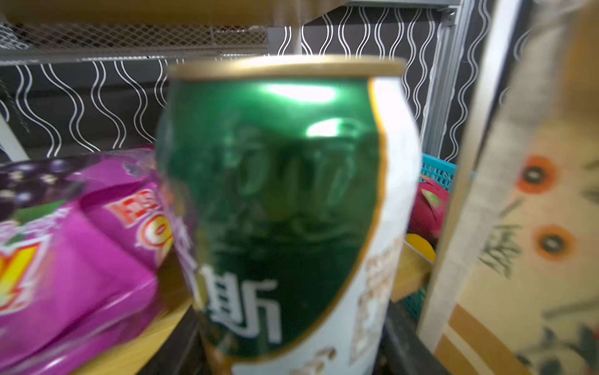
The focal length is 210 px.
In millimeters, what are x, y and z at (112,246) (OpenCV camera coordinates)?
(-63, 23, 72)

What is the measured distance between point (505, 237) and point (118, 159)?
0.195 meters

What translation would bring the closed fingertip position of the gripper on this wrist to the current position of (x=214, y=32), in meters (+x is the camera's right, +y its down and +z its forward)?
(-0.081, -0.187, 0.118)

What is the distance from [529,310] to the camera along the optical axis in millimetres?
82

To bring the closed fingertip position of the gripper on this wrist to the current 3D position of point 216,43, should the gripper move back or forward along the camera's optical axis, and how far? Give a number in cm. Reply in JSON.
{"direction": "forward", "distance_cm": 12.3}

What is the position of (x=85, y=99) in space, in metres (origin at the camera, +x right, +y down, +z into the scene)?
(-0.306, -0.104, 0.306)

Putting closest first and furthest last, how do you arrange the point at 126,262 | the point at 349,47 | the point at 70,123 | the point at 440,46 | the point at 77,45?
1. the point at 126,262
2. the point at 77,45
3. the point at 70,123
4. the point at 349,47
5. the point at 440,46

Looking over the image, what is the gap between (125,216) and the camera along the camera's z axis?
8.2cm

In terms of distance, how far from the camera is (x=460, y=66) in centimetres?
46.7

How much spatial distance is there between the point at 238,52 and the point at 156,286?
0.225 metres

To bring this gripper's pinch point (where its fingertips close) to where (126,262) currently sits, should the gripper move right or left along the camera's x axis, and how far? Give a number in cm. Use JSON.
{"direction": "left", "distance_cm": 5.8}

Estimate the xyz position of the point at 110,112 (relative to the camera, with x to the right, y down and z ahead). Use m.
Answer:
(-0.282, -0.090, 0.321)

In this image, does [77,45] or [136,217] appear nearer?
[136,217]

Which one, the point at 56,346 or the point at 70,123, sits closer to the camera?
the point at 56,346

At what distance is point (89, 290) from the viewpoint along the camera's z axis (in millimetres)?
66

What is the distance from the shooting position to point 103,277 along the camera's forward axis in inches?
2.71

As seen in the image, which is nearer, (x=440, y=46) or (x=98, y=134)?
(x=98, y=134)

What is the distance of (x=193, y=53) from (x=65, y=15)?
3.47 inches

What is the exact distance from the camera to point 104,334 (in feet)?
0.232

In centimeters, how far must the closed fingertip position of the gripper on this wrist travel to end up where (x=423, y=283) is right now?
9.7

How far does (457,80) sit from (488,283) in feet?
1.776

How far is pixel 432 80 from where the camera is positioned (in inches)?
19.73

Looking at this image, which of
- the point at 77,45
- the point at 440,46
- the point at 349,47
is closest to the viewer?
the point at 77,45

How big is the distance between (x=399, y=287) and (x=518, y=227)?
0.073 metres

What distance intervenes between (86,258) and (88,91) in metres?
0.359

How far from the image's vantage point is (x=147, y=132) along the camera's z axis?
1.133 feet

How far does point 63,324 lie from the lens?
62mm
